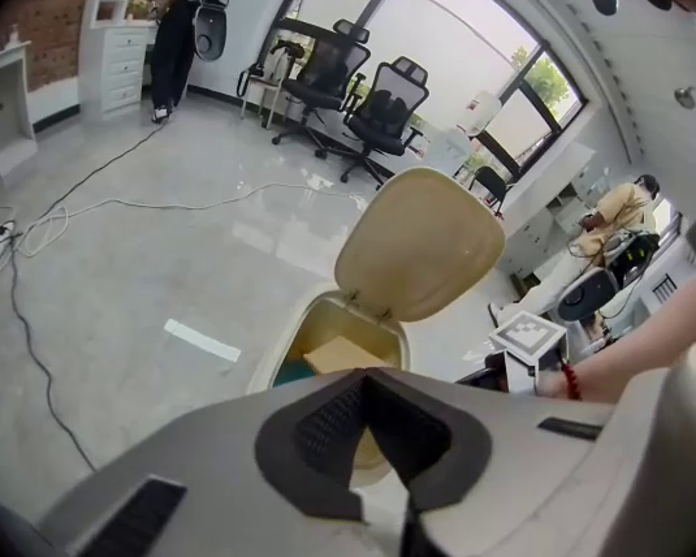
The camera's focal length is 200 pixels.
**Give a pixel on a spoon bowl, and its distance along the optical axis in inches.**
No spoon bowl in view, so I can't say.

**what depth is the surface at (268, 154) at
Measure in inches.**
Maybe 46.7 inches.

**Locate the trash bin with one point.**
(277, 350)

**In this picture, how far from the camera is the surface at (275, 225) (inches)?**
Somewhere near 34.0 inches.

